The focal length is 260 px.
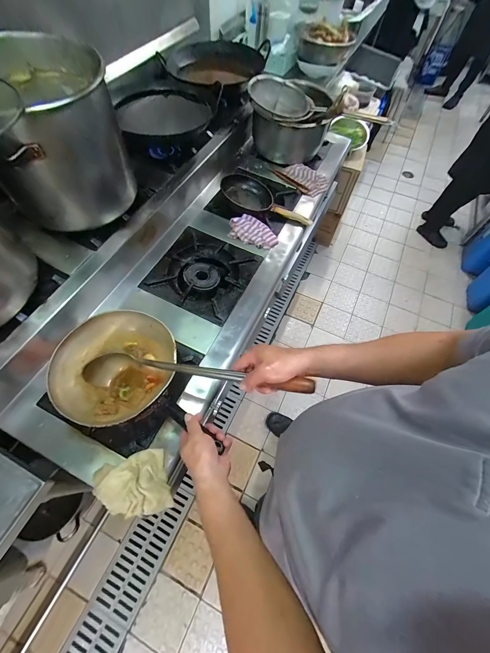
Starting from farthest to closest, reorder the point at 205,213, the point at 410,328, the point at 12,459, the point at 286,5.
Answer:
the point at 410,328, the point at 286,5, the point at 205,213, the point at 12,459

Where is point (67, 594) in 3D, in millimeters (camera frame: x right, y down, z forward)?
(-737, 1111, 1090)

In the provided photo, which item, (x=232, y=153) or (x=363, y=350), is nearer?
(x=363, y=350)

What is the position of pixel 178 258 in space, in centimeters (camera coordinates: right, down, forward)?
(-22.5, -23.2, 89.7)

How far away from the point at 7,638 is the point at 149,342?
1383mm

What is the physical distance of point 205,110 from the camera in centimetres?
100.9

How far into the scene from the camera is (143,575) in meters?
1.14

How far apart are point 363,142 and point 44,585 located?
265.2 cm

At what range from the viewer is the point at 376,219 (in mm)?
2210

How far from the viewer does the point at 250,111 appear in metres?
1.11

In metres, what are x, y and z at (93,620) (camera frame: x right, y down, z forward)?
(-0.614, 1.192, 1.065)

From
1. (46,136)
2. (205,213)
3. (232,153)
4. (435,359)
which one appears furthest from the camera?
(232,153)

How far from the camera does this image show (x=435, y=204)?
2075mm

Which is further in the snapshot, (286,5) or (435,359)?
(286,5)

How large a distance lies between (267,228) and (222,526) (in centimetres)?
87.3

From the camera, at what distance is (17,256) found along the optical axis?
0.65m

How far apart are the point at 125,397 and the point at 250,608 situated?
0.47 metres

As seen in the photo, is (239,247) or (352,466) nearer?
(352,466)

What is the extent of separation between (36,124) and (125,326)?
494 millimetres

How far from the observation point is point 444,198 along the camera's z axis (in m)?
1.98

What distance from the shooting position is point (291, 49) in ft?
4.44

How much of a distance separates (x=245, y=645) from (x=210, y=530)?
0.12m

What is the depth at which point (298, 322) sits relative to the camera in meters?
1.72
